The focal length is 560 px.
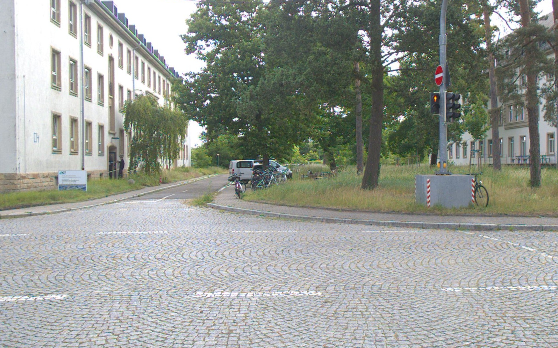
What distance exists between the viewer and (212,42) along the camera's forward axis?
3699cm

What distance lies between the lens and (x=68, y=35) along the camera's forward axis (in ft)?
113

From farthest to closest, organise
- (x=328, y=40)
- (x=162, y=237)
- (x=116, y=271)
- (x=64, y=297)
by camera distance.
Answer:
(x=328, y=40), (x=162, y=237), (x=116, y=271), (x=64, y=297)

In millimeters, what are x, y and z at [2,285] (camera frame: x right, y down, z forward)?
(-3551, 1368, 7472)

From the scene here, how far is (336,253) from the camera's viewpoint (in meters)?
9.42

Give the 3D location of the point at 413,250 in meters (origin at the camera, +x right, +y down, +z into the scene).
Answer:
(2.32, 1.26, 9.65)

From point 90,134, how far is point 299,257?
32994 mm

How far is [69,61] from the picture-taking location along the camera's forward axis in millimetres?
34687

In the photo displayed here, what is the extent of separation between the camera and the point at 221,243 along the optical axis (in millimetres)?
10825

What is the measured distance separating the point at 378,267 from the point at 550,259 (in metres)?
2.82

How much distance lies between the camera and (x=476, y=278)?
7418 millimetres

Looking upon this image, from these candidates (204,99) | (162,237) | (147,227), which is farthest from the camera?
(204,99)

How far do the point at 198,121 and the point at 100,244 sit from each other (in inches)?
971

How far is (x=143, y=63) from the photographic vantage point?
5610 centimetres

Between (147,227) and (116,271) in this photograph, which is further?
(147,227)

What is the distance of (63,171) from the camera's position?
33.7 m

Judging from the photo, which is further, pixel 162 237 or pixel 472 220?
pixel 472 220

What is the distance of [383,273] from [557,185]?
15876mm

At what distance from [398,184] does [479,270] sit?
16.5 metres

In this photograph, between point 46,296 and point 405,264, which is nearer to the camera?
point 46,296

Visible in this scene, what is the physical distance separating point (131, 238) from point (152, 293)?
5.35 metres

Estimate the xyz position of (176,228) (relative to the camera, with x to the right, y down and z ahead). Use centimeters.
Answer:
(-251, 126, 1403)

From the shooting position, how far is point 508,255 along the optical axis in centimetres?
911
